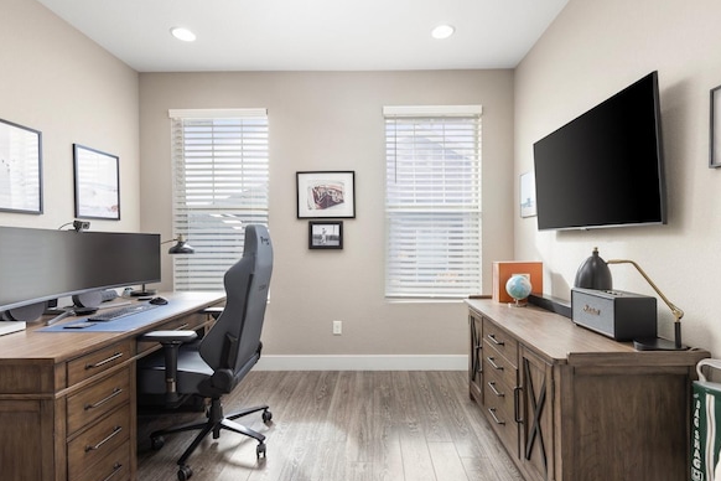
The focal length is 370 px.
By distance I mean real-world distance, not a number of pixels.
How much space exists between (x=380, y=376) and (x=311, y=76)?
285 cm

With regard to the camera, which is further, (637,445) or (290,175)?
(290,175)

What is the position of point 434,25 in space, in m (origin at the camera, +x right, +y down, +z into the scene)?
(0.55, -1.60, 2.73)

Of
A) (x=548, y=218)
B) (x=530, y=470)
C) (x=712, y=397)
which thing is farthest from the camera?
(x=548, y=218)

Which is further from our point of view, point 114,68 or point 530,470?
point 114,68

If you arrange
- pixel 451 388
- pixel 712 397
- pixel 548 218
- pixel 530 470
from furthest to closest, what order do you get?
pixel 451 388, pixel 548 218, pixel 530 470, pixel 712 397

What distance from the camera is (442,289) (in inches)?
136

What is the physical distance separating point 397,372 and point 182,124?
310 centimetres

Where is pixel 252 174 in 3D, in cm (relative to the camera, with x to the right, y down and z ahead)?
(-103, -63, 352)

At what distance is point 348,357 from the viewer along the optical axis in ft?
11.3

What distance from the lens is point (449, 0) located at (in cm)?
245

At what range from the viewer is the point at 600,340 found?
1.58 m

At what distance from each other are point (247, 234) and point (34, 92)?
1.85 meters

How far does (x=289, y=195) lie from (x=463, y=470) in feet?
8.45

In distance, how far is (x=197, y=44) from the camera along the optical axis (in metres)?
3.02

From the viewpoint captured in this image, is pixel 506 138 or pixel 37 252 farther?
pixel 506 138

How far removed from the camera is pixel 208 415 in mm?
2274

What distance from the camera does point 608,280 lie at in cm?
181

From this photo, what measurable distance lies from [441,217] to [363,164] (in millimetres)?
898

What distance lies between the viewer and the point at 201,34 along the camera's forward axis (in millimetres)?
2878

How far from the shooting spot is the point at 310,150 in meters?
3.47

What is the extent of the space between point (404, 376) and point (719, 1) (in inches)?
119

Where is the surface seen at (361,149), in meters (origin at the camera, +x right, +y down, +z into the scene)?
(0.01, -0.86, 3.46)
